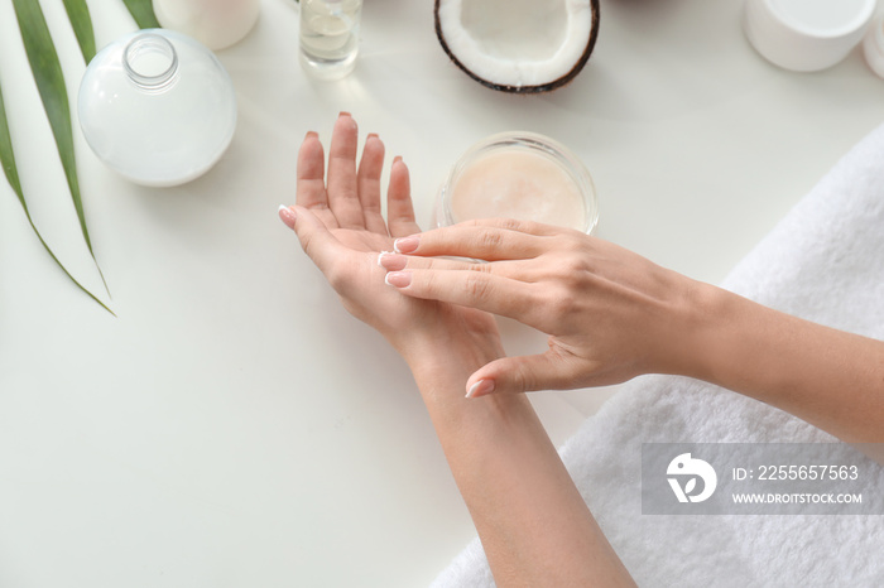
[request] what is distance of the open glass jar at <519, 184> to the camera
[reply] About 74.9 cm
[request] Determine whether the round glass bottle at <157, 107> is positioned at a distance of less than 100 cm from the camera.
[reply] Yep
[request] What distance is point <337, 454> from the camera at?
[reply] About 72.6 cm
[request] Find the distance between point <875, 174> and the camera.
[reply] About 75.5 cm
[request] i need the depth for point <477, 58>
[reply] About 75.1 cm
